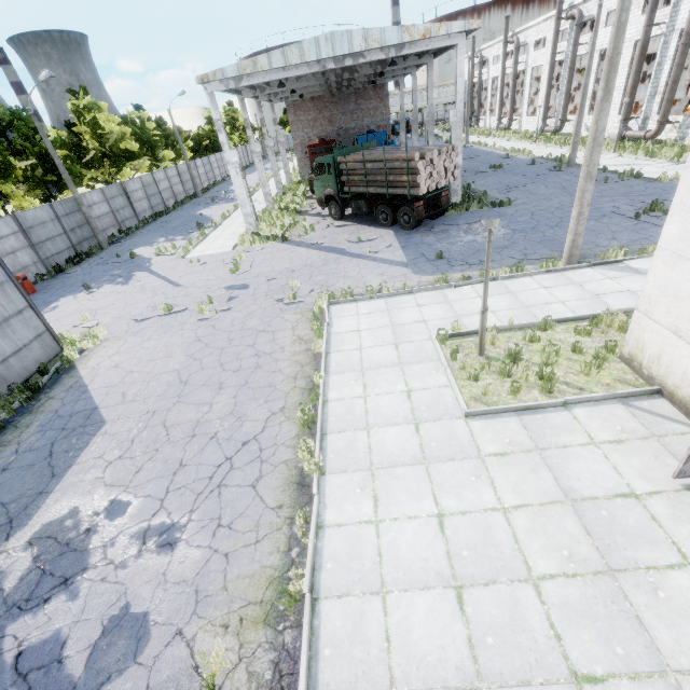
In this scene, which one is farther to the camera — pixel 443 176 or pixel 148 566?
pixel 443 176

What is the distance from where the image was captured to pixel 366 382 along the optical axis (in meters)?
8.52

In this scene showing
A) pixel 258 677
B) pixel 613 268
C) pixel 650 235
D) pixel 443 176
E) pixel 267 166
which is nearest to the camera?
pixel 258 677

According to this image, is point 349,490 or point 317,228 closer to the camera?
point 349,490

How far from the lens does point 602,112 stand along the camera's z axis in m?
9.66

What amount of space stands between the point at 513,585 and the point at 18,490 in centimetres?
959

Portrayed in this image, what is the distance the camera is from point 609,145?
2786 cm

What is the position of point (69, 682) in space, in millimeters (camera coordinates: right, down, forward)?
(-3565, 4374, 4465)

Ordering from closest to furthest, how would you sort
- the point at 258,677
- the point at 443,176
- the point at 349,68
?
the point at 258,677 → the point at 443,176 → the point at 349,68

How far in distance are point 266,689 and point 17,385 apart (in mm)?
11274

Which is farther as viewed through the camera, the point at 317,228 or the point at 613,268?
the point at 317,228

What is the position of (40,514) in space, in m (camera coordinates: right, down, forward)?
(-5.94, 3.31, 6.73)

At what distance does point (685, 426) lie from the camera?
6.16 m

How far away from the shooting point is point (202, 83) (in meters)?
17.9

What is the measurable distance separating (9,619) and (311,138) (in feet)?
136

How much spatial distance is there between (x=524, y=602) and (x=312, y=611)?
110 inches

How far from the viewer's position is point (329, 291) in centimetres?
1332

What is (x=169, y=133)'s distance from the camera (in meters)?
47.6

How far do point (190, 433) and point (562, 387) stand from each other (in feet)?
27.3

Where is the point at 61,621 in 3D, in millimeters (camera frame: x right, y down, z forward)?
(-4169, 4074, 5082)

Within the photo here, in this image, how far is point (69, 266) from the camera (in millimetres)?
22516

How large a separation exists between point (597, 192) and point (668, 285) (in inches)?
638

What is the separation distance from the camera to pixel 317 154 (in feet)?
113
